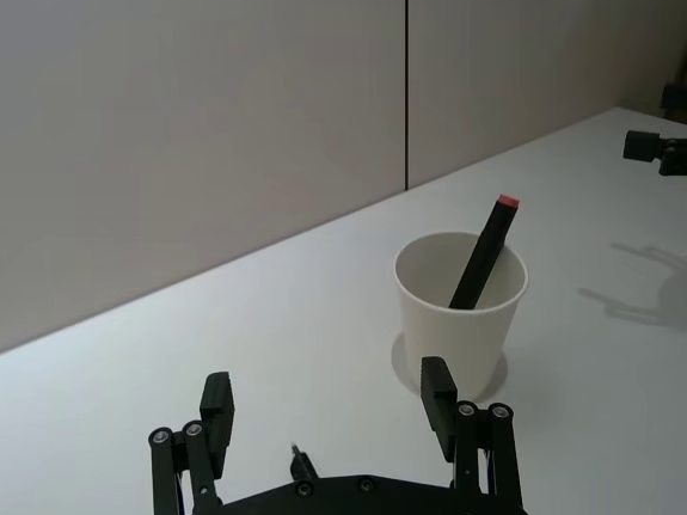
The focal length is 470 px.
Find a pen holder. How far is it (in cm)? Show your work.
Position in the image: (467, 337)
Endpoints: (398, 292), (505, 333)
Span in the image = sqrt((505 - 398)**2 + (333 - 292)**2) = 115 px
Physical span ~ 7.7 cm
Distance from the camera = focal length * physical span / span in the image = 470 * 7.7 / 115 = 31.5 cm
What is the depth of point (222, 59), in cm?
42.2
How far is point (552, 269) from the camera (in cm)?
48.1
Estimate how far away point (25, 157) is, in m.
0.37
